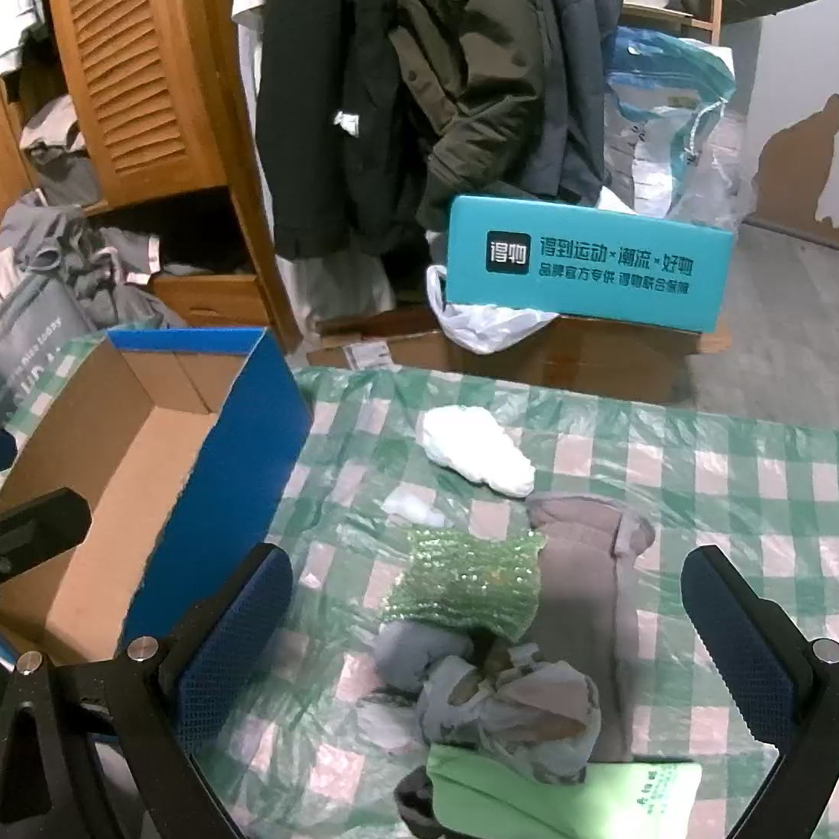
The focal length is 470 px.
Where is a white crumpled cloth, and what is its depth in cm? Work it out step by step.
Location: (477, 451)
Edge pixels: (419, 414), (534, 476)
Size in pixels = sqrt((534 - 419)**2 + (476 - 414)**2) = 131 px
Physical size ~ 9.8 cm
Depth = focal length * physical size / size in pixels = 470 * 9.8 / 131 = 35.2 cm
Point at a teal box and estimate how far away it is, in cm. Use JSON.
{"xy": [588, 268], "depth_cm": 53.3}
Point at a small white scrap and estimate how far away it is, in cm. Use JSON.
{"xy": [413, 509], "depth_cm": 33.8}
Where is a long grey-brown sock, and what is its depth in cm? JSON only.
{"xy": [596, 596], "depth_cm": 27.4}
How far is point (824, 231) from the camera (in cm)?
132.7
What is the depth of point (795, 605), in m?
0.293
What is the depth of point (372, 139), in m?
0.532
